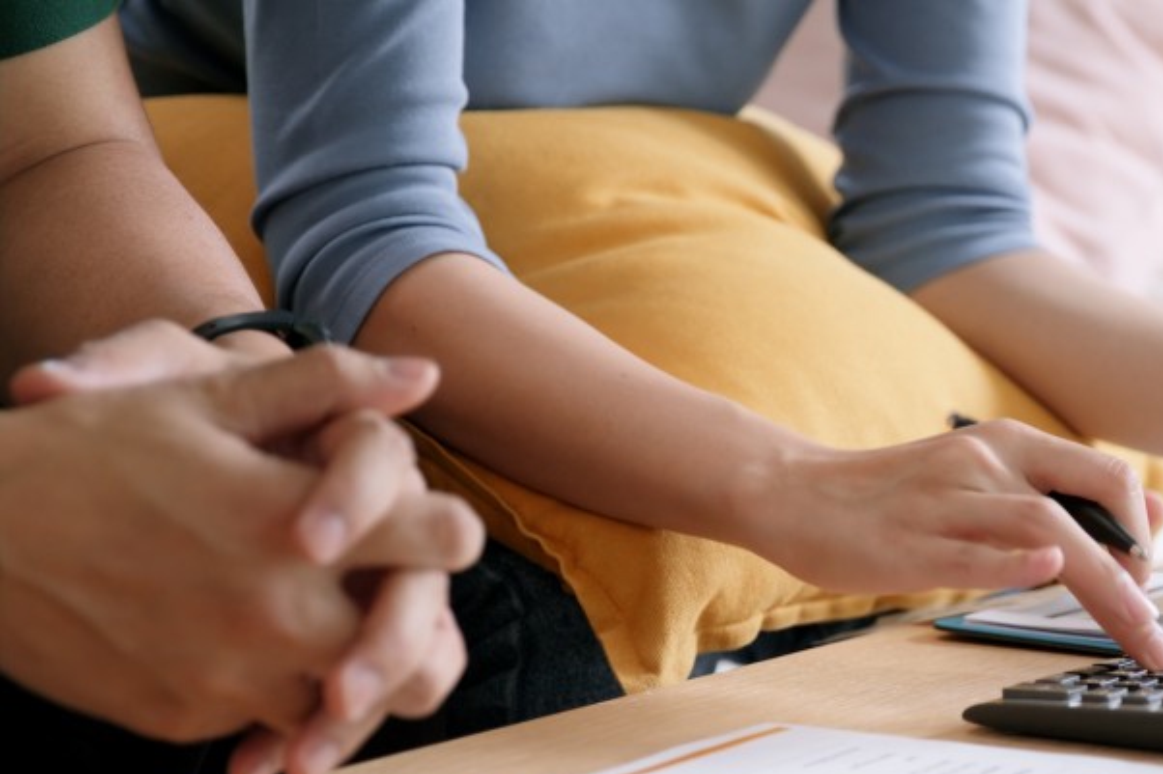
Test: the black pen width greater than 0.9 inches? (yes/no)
no
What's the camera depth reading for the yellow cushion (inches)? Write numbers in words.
fifty inches
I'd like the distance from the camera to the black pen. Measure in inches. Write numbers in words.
forty-three inches
